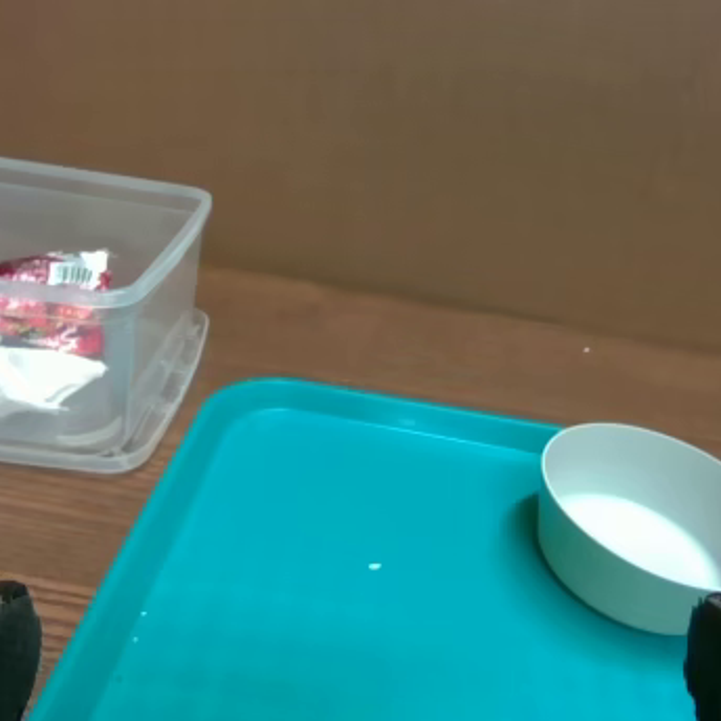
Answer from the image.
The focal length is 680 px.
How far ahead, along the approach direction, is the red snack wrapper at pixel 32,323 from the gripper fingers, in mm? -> 228
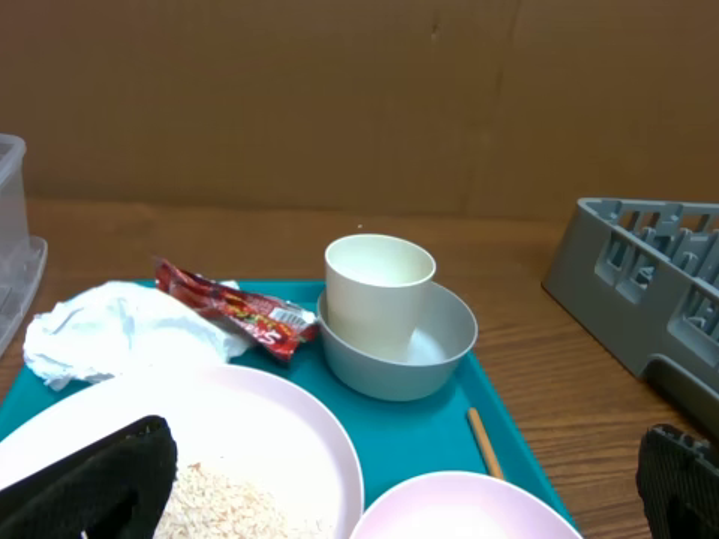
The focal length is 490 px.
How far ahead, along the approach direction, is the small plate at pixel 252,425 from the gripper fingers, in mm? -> 147
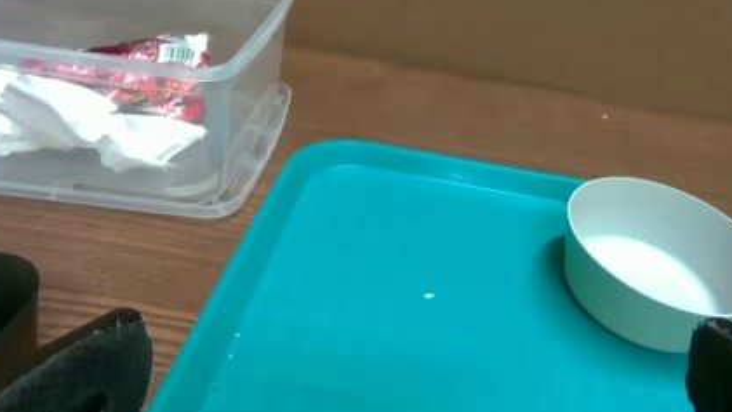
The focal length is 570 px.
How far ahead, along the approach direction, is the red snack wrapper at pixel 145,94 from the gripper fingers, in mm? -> 228
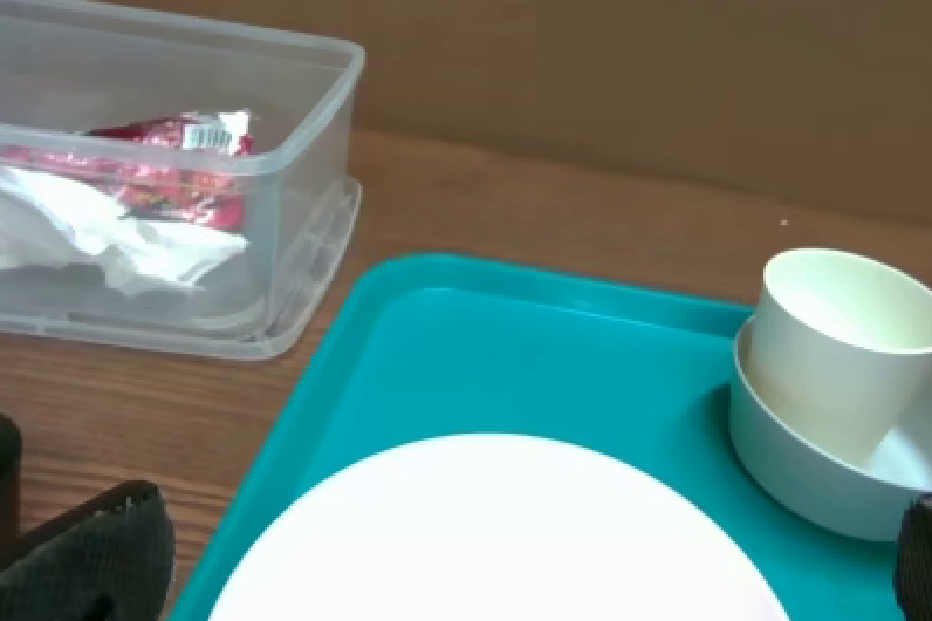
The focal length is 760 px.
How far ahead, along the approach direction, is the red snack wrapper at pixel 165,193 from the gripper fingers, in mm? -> 227
